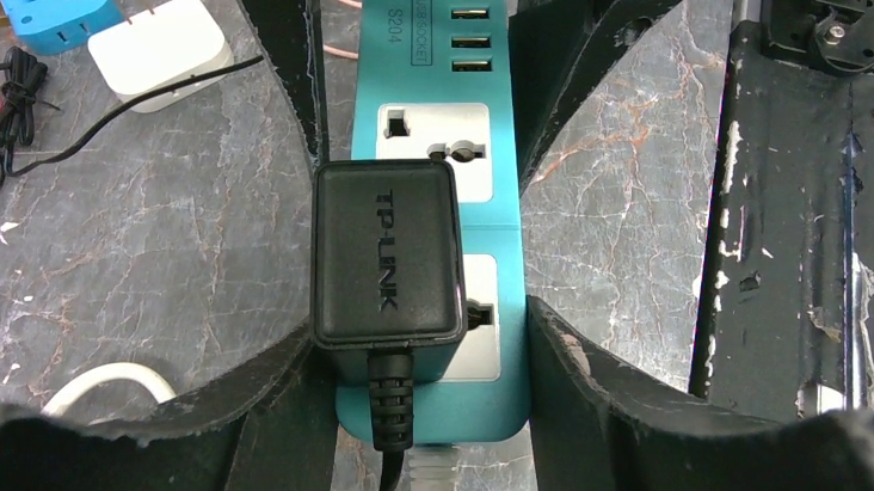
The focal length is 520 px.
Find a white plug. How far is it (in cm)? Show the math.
Location: (164, 47)
Opposite edges: (101, 72), (218, 26)
Size in pixels = √((218 − 101)² + (72 − 26)²) = 126 px
Real size ≈ 6.5 cm
Distance from the camera = focal length × real size ÷ size in pixels = 520 × 6.5 ÷ 126 = 26.8 cm
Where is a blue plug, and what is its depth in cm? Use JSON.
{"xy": [59, 5], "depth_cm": 28.6}
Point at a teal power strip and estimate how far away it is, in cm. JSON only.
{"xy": [435, 109], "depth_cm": 15.4}
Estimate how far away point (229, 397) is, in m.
0.080
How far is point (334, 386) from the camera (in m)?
0.125
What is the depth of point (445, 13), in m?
0.166
